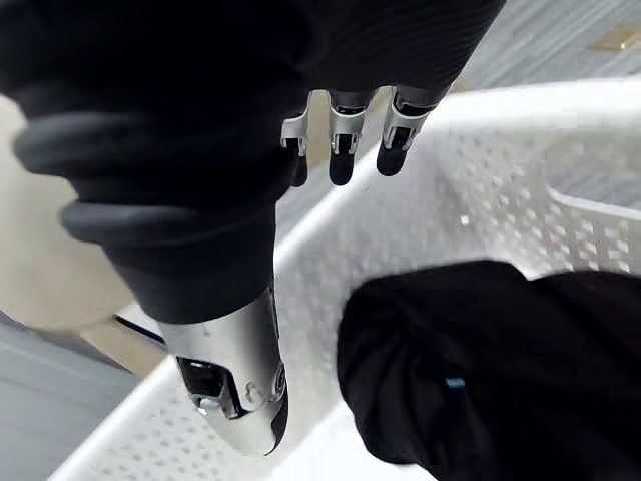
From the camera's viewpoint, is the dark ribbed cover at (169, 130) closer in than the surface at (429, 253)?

Yes.

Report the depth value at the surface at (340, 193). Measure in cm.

22.9 cm.

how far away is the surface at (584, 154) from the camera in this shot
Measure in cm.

15.8 cm.

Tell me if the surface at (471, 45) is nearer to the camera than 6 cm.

No.

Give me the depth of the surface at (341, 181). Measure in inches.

7.2 in.

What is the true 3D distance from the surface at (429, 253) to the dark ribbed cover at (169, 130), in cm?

24.7 cm.

